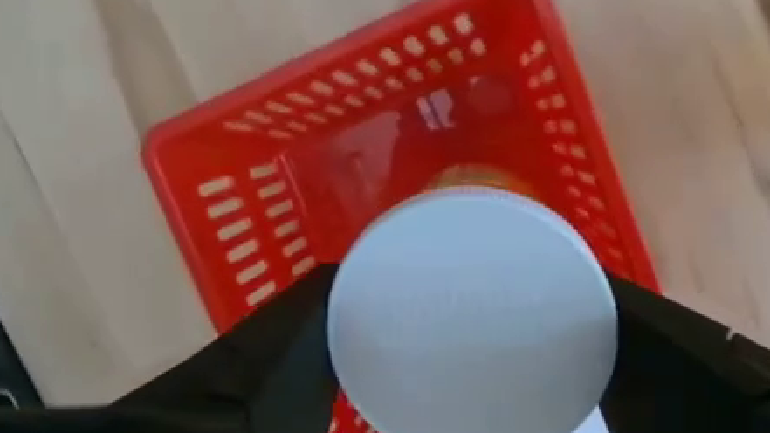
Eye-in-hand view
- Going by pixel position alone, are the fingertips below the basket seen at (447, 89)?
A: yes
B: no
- A
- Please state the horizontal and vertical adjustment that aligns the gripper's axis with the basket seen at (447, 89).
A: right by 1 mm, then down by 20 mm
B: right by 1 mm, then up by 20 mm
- B
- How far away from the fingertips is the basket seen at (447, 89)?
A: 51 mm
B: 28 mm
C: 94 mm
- C
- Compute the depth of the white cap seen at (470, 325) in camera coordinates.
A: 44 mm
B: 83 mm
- B
